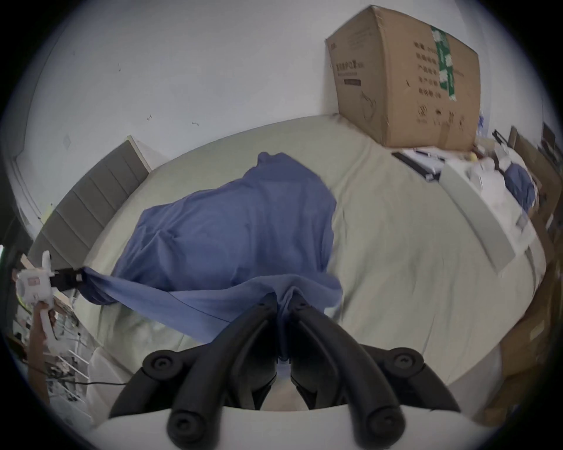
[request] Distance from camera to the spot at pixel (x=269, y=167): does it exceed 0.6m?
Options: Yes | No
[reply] No
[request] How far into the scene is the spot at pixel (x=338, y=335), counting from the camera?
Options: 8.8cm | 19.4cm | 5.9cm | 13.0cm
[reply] 5.9cm
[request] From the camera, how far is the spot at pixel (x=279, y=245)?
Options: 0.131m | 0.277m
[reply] 0.277m
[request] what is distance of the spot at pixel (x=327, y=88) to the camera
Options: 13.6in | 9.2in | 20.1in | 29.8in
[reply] 29.8in
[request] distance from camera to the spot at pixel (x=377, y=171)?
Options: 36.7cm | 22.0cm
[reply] 36.7cm
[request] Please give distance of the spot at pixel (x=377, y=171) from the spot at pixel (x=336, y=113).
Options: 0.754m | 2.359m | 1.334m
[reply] 0.754m
